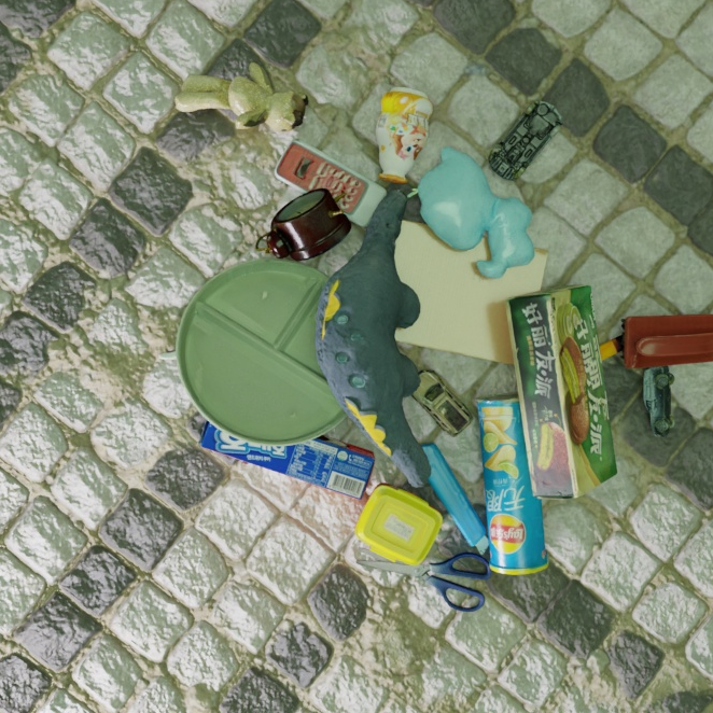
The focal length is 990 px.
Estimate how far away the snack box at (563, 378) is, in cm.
116.8
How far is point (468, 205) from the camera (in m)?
1.166
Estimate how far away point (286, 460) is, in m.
1.165
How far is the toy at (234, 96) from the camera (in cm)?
117.8
